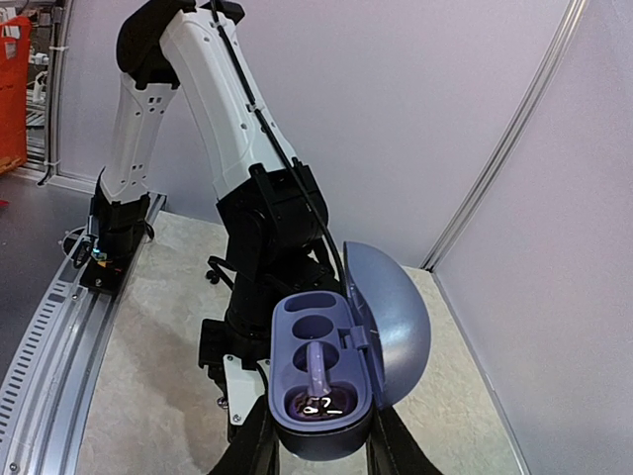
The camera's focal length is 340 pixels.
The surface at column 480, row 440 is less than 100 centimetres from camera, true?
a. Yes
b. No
a

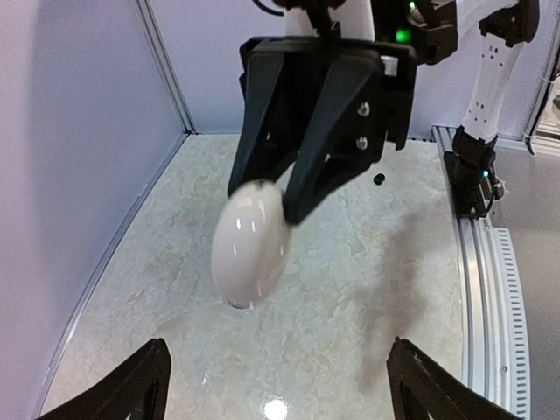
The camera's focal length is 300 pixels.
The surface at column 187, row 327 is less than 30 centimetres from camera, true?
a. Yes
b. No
b

